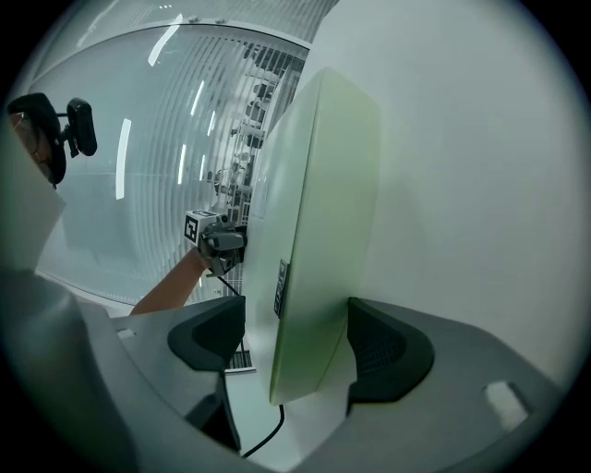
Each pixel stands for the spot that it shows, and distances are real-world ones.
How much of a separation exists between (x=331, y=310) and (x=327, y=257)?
36mm

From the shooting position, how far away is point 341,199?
0.259 ft

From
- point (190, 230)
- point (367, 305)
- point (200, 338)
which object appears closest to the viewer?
point (200, 338)

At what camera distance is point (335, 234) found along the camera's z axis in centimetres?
7.9

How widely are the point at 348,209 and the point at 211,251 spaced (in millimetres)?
302

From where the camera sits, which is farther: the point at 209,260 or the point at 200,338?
the point at 209,260

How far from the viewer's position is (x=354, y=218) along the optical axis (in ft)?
0.27

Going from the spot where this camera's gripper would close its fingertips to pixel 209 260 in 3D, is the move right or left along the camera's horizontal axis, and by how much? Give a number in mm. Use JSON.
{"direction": "left", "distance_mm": 191}

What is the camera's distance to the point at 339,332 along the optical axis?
3.32 inches

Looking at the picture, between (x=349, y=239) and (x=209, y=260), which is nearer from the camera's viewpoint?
(x=349, y=239)

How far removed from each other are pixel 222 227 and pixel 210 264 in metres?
0.09

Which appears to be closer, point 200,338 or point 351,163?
point 200,338

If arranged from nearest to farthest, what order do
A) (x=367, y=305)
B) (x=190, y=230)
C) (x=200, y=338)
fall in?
(x=200, y=338), (x=367, y=305), (x=190, y=230)

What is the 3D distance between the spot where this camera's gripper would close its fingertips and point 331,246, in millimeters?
59

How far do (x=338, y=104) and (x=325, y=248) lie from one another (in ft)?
0.33

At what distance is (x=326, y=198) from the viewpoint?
0.249 feet

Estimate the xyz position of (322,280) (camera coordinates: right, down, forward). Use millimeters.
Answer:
(15, 28, 78)

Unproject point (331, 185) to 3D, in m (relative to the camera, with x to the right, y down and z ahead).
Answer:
(0.020, -0.027, 0.076)

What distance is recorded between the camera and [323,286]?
0.08m

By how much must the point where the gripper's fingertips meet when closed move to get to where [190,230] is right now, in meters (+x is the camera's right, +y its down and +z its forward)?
(-0.237, -0.057, 0.170)

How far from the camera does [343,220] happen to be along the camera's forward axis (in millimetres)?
80

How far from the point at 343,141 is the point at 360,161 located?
0.056 ft

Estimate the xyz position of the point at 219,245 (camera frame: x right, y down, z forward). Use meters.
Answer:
(-0.162, 0.027, 0.269)

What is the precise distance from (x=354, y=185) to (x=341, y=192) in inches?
0.45

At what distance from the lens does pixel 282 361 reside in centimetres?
7.2

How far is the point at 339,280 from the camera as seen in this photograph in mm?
82

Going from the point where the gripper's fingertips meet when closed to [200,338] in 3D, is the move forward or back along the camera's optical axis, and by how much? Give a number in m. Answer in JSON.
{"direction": "back", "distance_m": 0.062}
